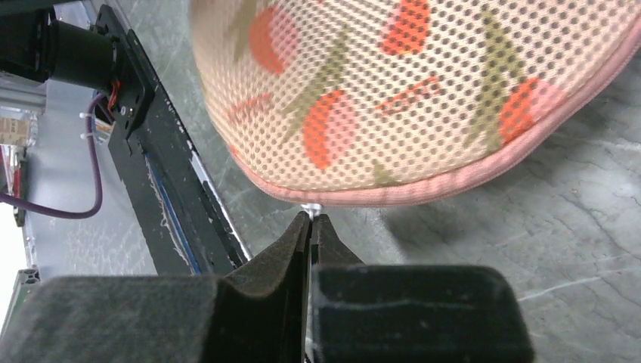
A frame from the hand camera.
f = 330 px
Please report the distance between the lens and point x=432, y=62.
0.115 m
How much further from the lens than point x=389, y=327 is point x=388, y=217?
0.141 m
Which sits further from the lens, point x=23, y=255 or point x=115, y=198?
point x=23, y=255
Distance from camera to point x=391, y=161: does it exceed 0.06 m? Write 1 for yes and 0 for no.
1
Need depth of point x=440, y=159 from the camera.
0.110 m
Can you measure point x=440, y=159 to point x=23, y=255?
0.892 m
